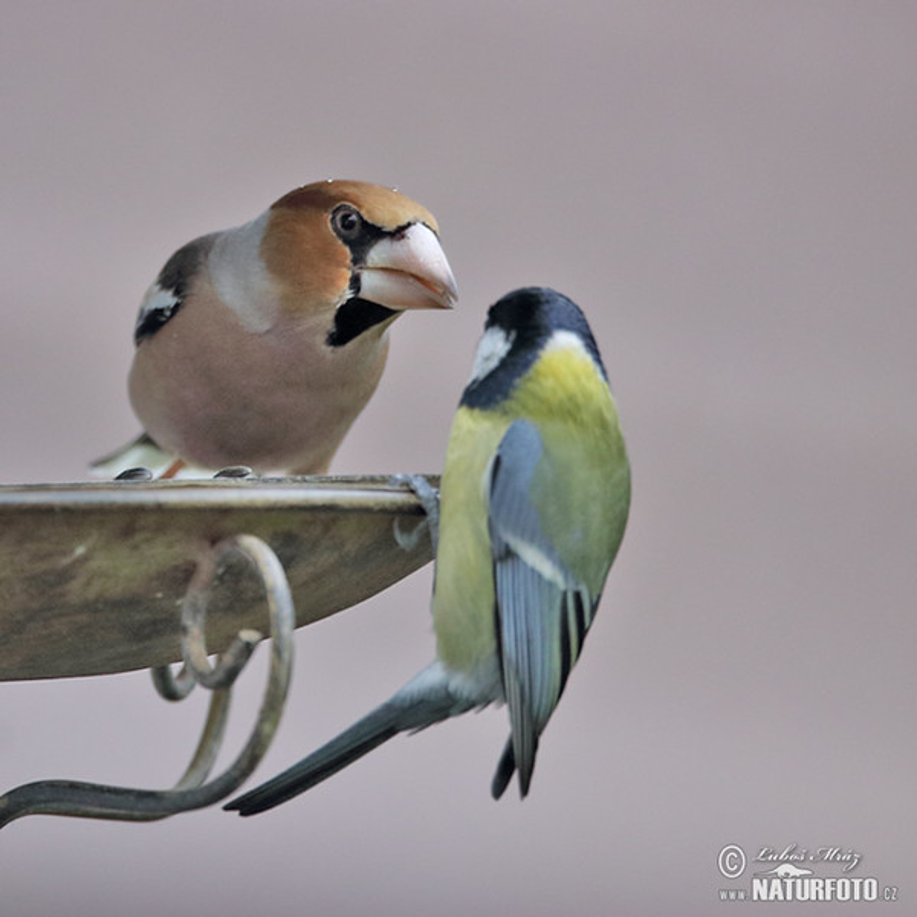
Q: How long would a straight line from the yellow green bird at 506,540 to the brown bird at 277,330 be?
A: About 13.5cm
Q: Find the true width of the brown bird at 277,330.
A: About 6.1cm
Q: Quick one: depth of the brown bird at 277,330?
A: About 57.7cm
Q: The yellow green bird at 506,540 less wide than 3cm?
A: No
Q: Roughly how long would you say the yellow green bird at 506,540 is?
A: About 12.2cm
Q: Tell me the distance from the viewpoint to the yellow green bird at 506,540.
A: About 46.5cm
